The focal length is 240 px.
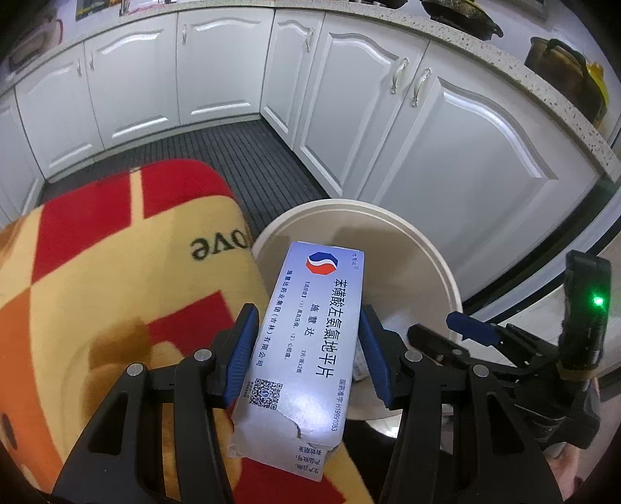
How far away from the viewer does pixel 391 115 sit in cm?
50.7

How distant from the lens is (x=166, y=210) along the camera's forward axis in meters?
0.167

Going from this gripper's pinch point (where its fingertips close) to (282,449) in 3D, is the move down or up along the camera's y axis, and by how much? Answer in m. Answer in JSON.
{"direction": "down", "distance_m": 0.038}

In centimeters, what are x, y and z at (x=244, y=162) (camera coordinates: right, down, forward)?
(-28.3, -41.4, 100.1)

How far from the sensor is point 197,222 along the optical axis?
6.59 inches

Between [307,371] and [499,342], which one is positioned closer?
[307,371]

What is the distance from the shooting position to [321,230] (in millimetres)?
325

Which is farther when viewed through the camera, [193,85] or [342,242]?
[193,85]

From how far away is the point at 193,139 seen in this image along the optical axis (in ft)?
3.424

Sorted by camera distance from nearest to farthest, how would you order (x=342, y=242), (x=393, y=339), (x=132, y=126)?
(x=393, y=339) < (x=342, y=242) < (x=132, y=126)

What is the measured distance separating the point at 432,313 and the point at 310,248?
25.0cm

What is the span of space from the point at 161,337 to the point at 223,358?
0.074 m

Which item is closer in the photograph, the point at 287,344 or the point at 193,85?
the point at 287,344

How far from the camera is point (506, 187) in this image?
12.72 inches

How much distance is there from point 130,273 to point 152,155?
114.8 cm

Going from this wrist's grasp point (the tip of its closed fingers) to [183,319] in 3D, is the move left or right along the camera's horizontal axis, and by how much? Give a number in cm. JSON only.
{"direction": "left", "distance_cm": 7.5}

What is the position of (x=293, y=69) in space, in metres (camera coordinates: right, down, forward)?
(-0.055, -0.771, 0.782)

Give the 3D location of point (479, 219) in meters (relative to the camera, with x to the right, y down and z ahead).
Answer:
(0.364, -0.072, 0.405)

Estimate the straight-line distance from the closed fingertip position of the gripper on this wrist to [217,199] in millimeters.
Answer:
124

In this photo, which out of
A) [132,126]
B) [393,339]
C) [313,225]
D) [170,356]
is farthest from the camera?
[132,126]

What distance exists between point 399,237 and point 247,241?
0.749 ft

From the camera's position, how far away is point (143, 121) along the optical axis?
0.872m

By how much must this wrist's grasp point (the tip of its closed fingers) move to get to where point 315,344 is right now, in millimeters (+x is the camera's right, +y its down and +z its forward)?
(4, 4, -33)

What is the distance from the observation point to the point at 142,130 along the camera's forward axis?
900mm

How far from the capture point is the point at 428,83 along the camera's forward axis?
1.234 feet

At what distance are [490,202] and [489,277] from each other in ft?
0.550

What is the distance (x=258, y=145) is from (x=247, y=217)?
0.480 m
